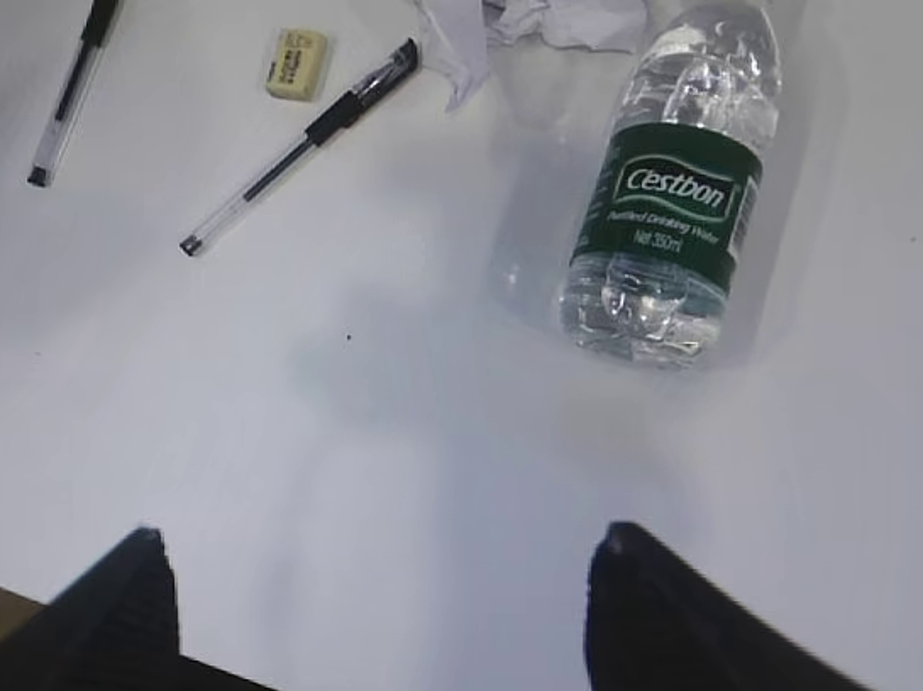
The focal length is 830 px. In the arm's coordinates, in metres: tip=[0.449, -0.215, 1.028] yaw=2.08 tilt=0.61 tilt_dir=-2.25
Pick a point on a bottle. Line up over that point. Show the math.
Bottle: at (669, 187)
Going straight down, the gripper lands at: (505, 505)
Gap right in the picture: about 0.066 m
Gap up in the picture: about 0.117 m
Picture right, in the arm's axes = (cos(yaw), sin(yaw)) = (cos(2.08), sin(2.08)) = (-0.487, 0.873)
Picture up, in the arm's axes = (-sin(yaw), cos(yaw)) = (-0.873, -0.487)
Move = gap right * picture right + gap up * picture up = 0.066 * (-0.487, 0.873) + 0.117 * (-0.873, -0.487) = (-0.134, 0.001) m
Goal = tip + move = (0.449, -0.215) + (-0.134, 0.001) = (0.315, -0.214) m
Distance to move = sqrt((-0.134)^2 + 0.001^2) = 0.134 m
Lined up to begin with (within 0.02 m)? 0.134 >= 0.02, so no
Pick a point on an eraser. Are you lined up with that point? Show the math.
Eraser: at (295, 61)
Going straight down, the gripper lands at: (505, 505)
Gap right in the picture: about -0.098 m
Gap up in the picture: about 0.215 m
Picture right, in the arm's axes = (cos(yaw), sin(yaw)) = (cos(2.08), sin(2.08)) = (-0.487, 0.873)
Picture up, in the arm's axes = (-sin(yaw), cos(yaw)) = (-0.873, -0.487)
Move = gap right * picture right + gap up * picture up = -0.098 * (-0.487, 0.873) + 0.215 * (-0.873, -0.487) = (-0.140, -0.190) m
Goal = tip + move = (0.449, -0.215) + (-0.140, -0.190) = (0.309, -0.405) m
Distance to move = sqrt((-0.140)^2 + (-0.190)^2) = 0.236 m
Lined up (within 0.02 m)? 0.236 >= 0.02, so no
